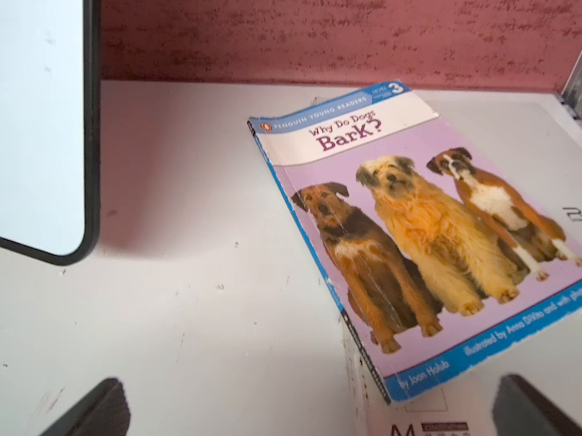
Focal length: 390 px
In the pointing direction, the distance still to close between the jaws and the dog book is 142 mm.
Compared with the jaws, the dog book is off to the right.
